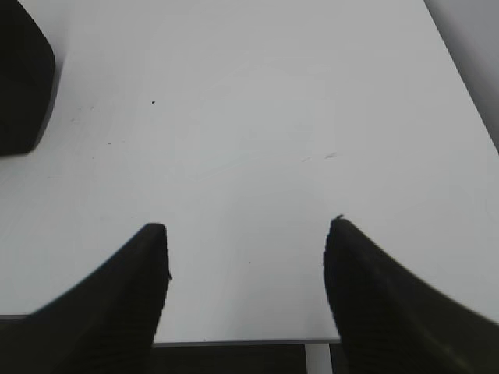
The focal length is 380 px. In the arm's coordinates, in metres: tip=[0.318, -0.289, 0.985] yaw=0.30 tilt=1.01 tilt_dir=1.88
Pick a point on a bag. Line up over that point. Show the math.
Bag: at (23, 78)
Spot straight below the gripper: (251, 359)
Gap right in the picture ≈ -0.231 m
Gap up in the picture ≈ 0.264 m
Picture right, in the arm's axes = (cos(yaw), sin(yaw)) = (cos(0.30), sin(0.30)) = (0.955, 0.296)
Picture up, in the arm's axes = (-sin(yaw), cos(yaw)) = (-0.296, 0.955)
Move = gap right * picture right + gap up * picture up = -0.231 * (0.955, 0.296) + 0.264 * (-0.296, 0.955) = (-0.299, 0.184) m
Goal = tip + move = (0.318, -0.289) + (-0.299, 0.184) = (0.019, -0.105) m
Distance to move = sqrt((-0.299)^2 + 0.184^2) = 0.351 m
Already lined up (within 0.02 m)? 0.351 >= 0.02, so no
